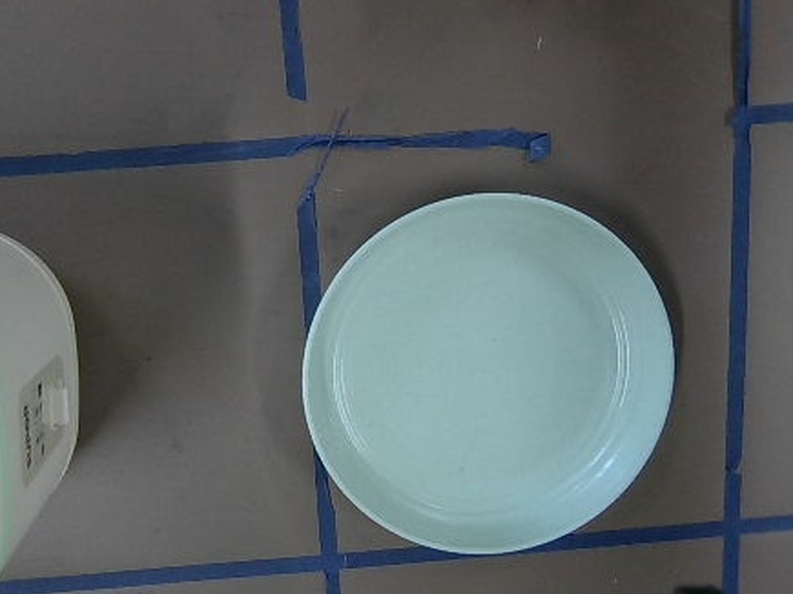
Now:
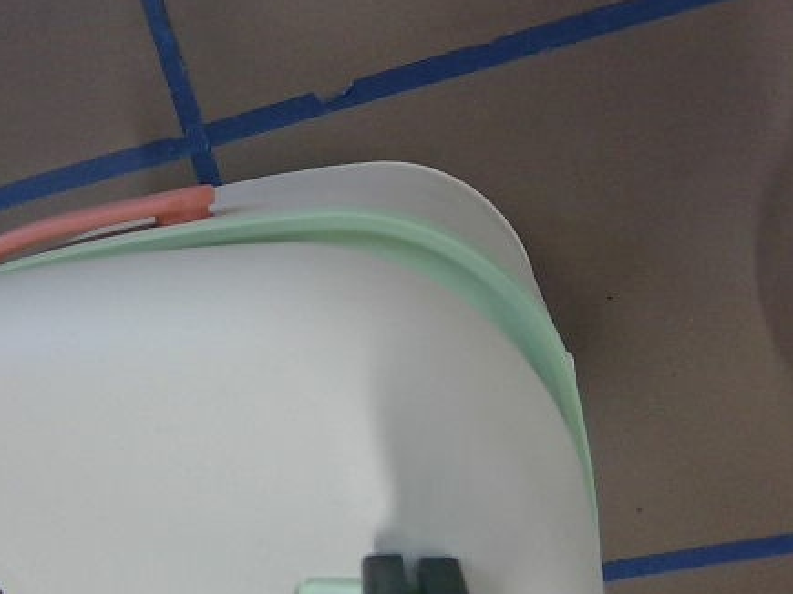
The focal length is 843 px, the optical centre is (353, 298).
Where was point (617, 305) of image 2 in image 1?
[152, 365]
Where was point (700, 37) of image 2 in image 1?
[226, 181]
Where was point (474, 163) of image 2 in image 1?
[56, 240]
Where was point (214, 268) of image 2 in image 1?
out of view
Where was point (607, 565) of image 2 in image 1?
[128, 573]
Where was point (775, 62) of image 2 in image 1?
[275, 209]
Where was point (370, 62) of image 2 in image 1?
out of view
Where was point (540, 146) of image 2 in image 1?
[106, 237]
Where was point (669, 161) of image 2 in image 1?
[198, 264]
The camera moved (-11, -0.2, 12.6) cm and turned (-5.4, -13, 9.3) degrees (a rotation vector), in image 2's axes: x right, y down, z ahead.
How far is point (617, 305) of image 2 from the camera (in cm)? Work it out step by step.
Match in image 1: (152, 365)
Lens distortion: small
Without the rotation = (152, 365) rotated by (5.4, 13, -9.3) degrees = (353, 300)
Disparity in x = 353 - 617 = -264 px
Pixels from centre = 353 - 353 = 0 px
Depth = (focal length * move right - pixels from centre * move ahead) / disparity = (843 * (-11) - 0 * 12.6) / (-264) = (-9273 - 0) / (-264) = -9273 / (-264) = 35.1 cm
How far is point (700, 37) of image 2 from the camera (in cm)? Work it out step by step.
Match in image 1: (226, 181)
Lens distortion: small
Without the rotation = (226, 181) rotated by (5.4, 13, -9.3) degrees = (393, 107)
Disparity in x = 393 - 700 = -307 px
Pixels from centre = 393 - 353 = 40 px
Depth = (focal length * move right - pixels from centre * move ahead) / disparity = (843 * (-11) - 40 * 12.6) / (-307) = (-9273 - 504) / (-307) = -9777 / (-307) = 31.8 cm
